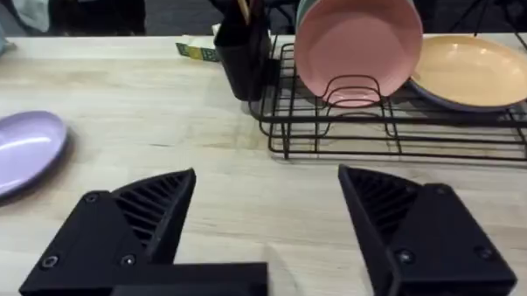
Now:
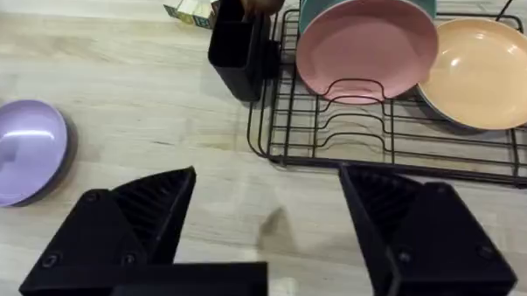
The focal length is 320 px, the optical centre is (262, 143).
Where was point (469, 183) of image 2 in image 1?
[482, 166]
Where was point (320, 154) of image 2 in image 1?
[323, 148]
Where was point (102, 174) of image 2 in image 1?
[94, 173]
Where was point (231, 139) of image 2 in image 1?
[231, 139]
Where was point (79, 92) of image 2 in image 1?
[85, 109]
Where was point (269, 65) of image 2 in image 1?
[269, 77]
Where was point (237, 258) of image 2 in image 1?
[234, 249]
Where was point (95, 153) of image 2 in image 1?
[91, 156]
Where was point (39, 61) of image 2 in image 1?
[54, 89]
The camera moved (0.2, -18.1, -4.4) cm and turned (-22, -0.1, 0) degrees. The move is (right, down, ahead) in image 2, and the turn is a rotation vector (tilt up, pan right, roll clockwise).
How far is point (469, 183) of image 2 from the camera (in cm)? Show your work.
Match in image 1: (482, 166)
Lens distortion: small
Corrected for the turn = (482, 166) rotated by (22, 0.1, 0) degrees = (493, 40)
Shift in y = 40 - 183 = -143 px
Pixels from centre = 40 - 143 = -103 px
Depth = (focal length * move down - pixels from centre * move ahead) / shift = (320 * (-18.1) - (-103) * (-4.4)) / (-143) = (-5792 - 453.2) / (-143) = -6245.2 / (-143) = 43.7 cm
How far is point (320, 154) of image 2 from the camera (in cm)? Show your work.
Match in image 1: (323, 148)
Lens distortion: small
Corrected for the turn = (323, 148) rotated by (22, 0.1, 0) degrees = (328, 19)
Shift in y = 19 - 154 = -135 px
Pixels from centre = 19 - 143 = -124 px
Depth = (focal length * move down - pixels from centre * move ahead) / shift = (320 * (-18.1) - (-124) * (-4.4)) / (-135) = (-5792 - 545.6) / (-135) = -6337.6 / (-135) = 46.9 cm
